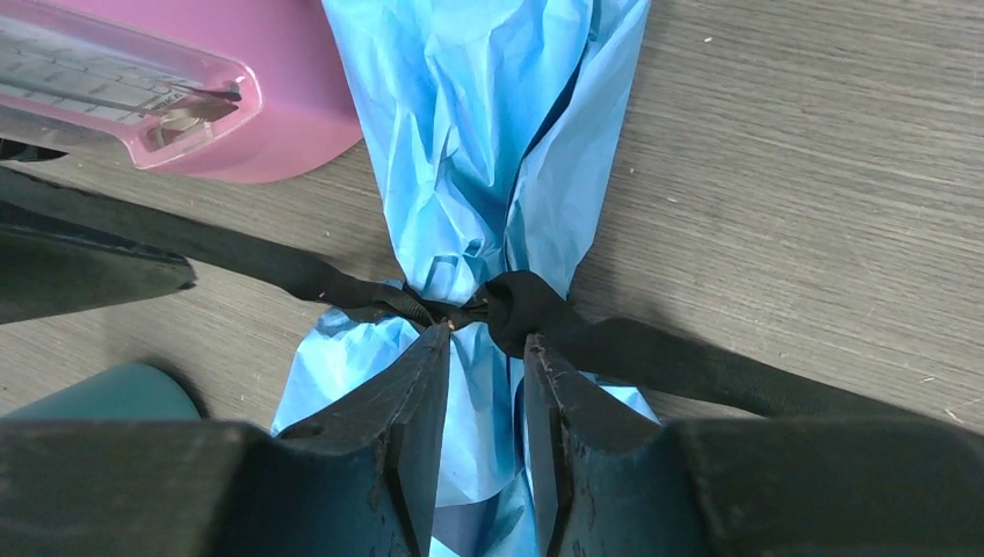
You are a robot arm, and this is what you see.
approach-axis distance from the gripper tips to the pink metronome at column 193, row 87 - 8.7 cm
the blue paper wrap at column 462, row 69 axial distance ahead of gripper - 6.4 cm
gripper lateral delta to the blue paper wrap at column 462, row 69 - 0.7 cm to the left
the pink metronome at column 193, row 87 offset left or right of the fingertips - 10.7 cm to the left
